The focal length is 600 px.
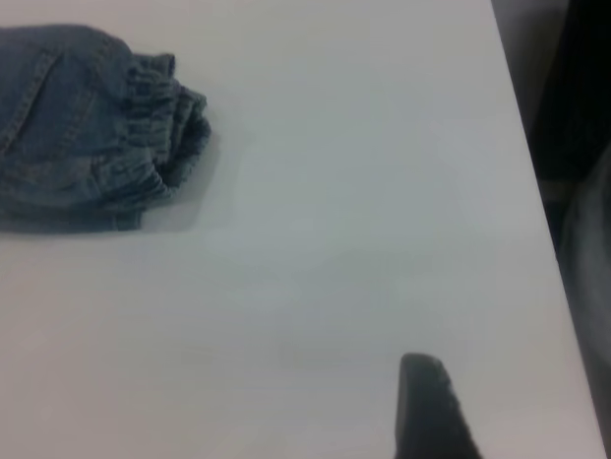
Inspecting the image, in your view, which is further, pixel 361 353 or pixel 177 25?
pixel 177 25

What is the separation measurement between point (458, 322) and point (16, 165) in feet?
1.23

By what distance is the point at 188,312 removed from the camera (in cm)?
44.3

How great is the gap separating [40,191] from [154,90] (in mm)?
123

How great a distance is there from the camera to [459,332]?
1.396 ft

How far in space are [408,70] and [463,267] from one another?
8.27 inches

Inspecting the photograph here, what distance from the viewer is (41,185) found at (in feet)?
1.60

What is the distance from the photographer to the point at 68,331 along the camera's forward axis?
1.439ft

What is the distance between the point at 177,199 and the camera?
1.632 feet

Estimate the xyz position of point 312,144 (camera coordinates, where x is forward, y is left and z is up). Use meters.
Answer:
(0.522, -0.006, 0.074)

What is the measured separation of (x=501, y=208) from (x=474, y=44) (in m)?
0.19

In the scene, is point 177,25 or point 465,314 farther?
point 177,25

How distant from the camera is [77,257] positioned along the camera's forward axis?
1.547ft

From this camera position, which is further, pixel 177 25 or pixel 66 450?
pixel 177 25

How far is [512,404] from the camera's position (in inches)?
15.66

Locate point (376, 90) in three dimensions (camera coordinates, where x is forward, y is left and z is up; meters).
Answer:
(0.552, -0.065, 0.128)

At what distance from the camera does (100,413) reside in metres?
0.41
